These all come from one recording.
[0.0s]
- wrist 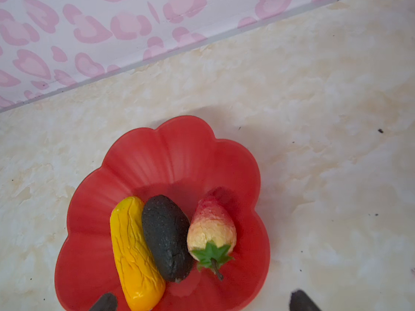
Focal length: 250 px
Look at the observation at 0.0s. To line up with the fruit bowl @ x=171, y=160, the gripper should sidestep left.
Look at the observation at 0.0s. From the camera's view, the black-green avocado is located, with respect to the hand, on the left.
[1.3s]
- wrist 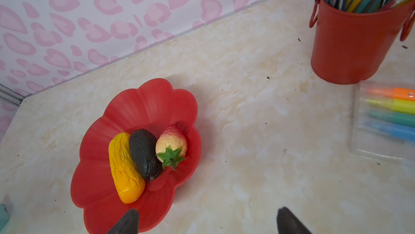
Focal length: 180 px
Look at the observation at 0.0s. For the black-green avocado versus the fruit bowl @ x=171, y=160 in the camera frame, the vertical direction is down.
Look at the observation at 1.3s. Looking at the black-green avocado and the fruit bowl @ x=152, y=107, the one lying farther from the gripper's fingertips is the fruit bowl.
